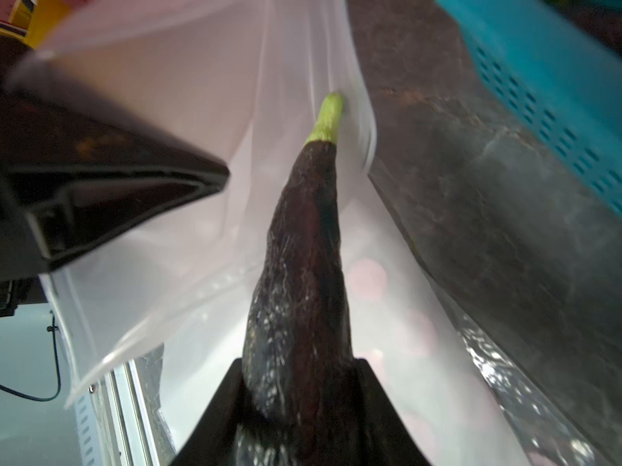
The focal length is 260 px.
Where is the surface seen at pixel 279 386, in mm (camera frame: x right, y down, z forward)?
(-8, 36, 66)

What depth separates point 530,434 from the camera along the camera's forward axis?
0.14m

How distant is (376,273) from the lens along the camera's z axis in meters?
0.18

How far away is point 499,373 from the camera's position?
5.75 inches

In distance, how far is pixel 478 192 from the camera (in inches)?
6.36

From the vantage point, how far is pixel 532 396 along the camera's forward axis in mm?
139

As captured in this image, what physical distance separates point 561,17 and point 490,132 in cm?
10.7

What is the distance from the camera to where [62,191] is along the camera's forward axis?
0.237ft

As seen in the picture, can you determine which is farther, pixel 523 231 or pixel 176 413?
pixel 176 413

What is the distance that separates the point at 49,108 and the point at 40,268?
2.25 inches

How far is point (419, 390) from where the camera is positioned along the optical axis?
161mm

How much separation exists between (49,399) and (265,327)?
1.558ft

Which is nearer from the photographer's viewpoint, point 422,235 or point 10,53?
point 10,53

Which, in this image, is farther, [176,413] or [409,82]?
[176,413]

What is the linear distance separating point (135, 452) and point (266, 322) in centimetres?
31.6

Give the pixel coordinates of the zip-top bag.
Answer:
[177,100]

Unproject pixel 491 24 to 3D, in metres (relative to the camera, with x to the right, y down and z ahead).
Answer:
(0.050, -0.054, 0.073)

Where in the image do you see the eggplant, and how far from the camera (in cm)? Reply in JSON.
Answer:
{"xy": [300, 258], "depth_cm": 8.0}

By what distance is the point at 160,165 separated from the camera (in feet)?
0.31
